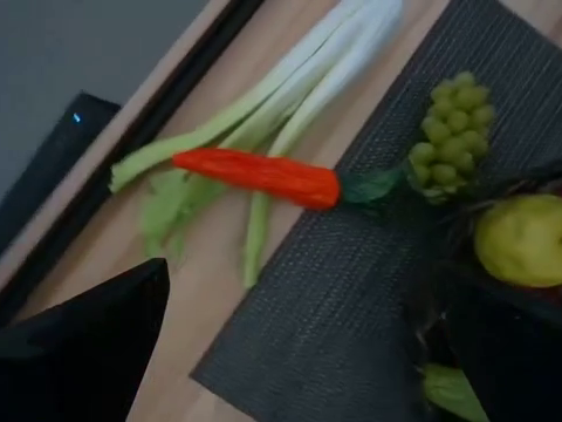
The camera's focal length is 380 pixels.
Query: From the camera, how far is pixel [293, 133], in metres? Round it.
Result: 0.34 metres
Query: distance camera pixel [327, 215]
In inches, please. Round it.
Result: 14 inches
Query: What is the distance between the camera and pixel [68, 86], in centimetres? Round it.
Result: 113 centimetres
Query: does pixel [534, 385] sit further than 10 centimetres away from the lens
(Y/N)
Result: N
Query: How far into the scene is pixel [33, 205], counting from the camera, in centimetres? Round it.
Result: 64 centimetres
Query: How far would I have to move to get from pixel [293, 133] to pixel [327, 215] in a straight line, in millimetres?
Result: 85 millimetres
